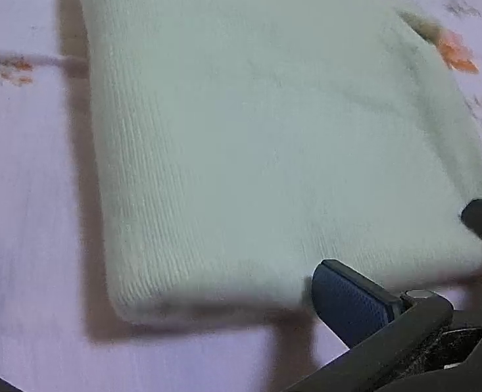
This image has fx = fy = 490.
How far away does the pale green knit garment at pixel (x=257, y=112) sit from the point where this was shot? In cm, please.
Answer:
17.2 centimeters.
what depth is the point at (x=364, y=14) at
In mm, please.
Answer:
235 millimeters.
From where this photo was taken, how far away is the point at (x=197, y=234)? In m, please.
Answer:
0.132 meters.
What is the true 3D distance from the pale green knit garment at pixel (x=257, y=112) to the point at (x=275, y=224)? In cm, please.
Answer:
4.5 centimeters.
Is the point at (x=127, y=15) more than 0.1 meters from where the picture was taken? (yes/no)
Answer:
Yes.
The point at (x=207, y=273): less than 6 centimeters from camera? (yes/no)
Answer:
No.
